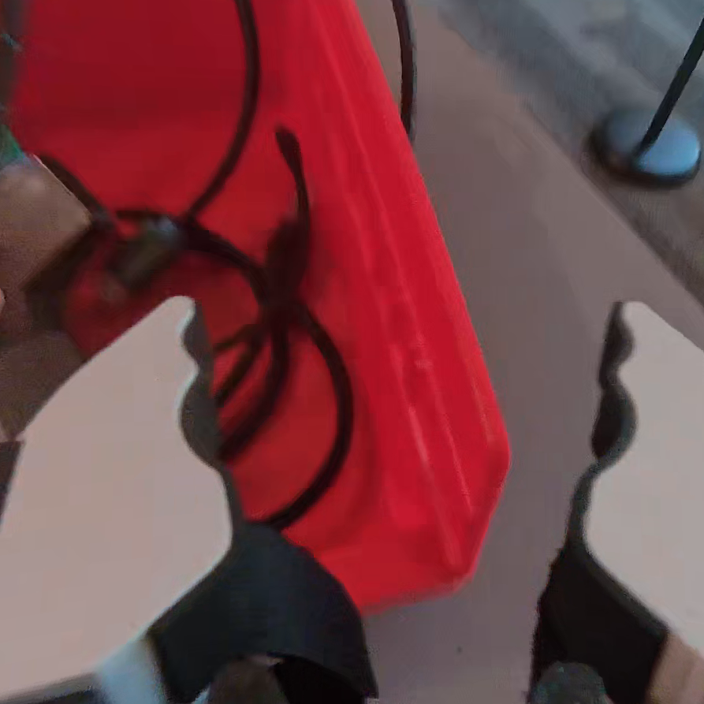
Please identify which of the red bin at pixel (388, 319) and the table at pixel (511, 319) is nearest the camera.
the red bin
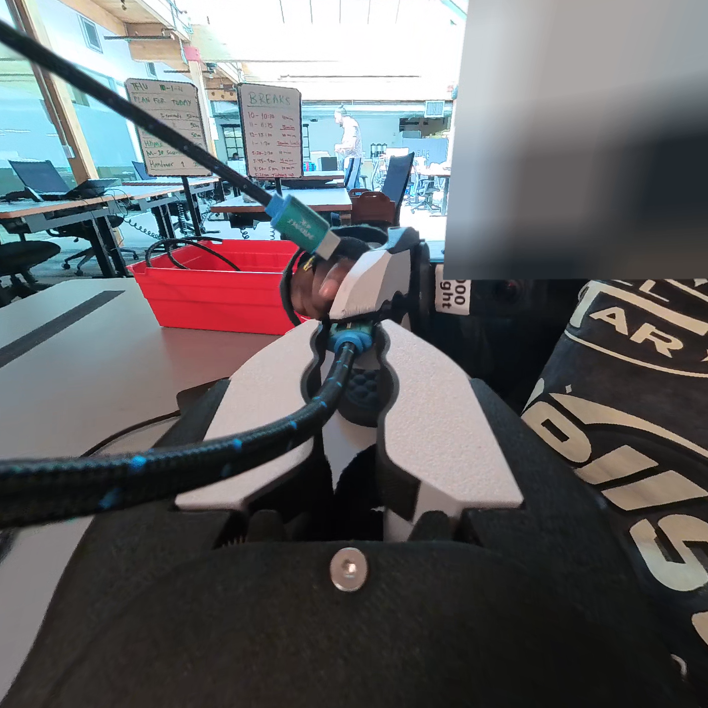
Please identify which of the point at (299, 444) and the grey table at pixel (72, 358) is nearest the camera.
the point at (299, 444)
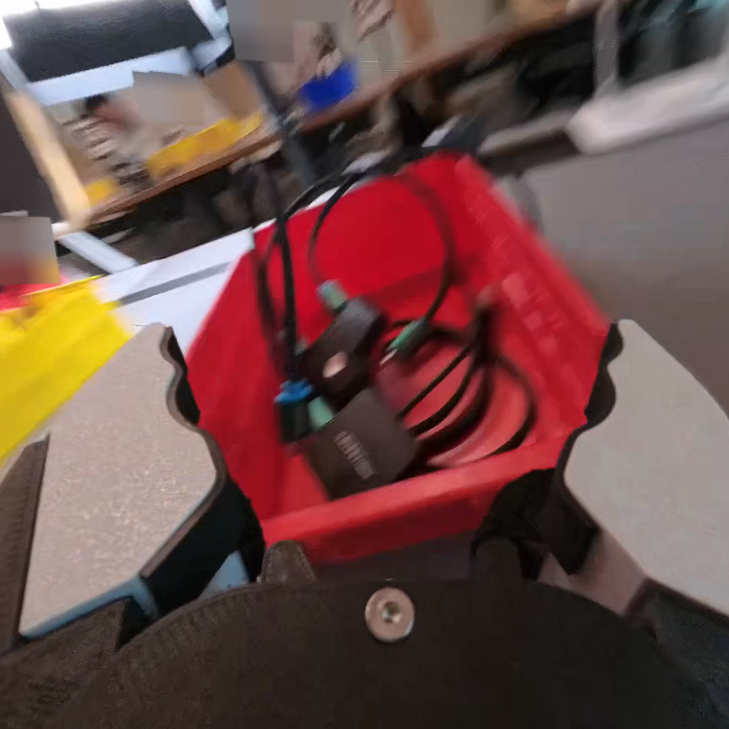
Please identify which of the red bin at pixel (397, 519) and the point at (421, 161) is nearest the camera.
the red bin at pixel (397, 519)
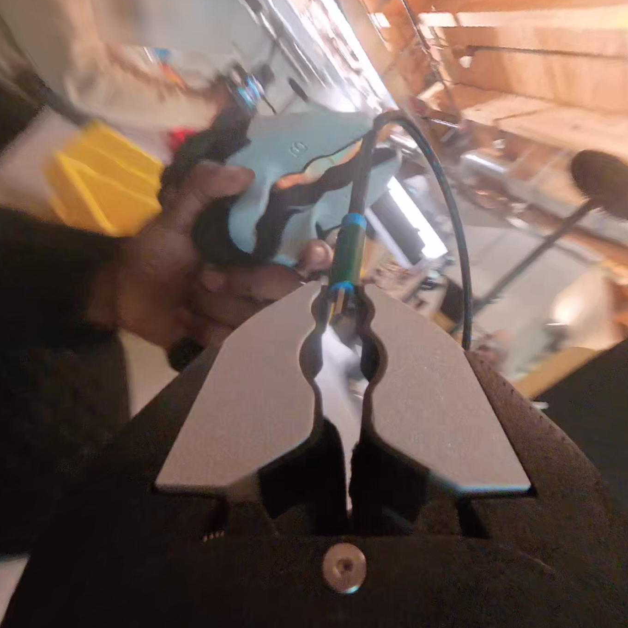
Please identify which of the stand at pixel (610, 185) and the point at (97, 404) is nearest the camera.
the point at (97, 404)
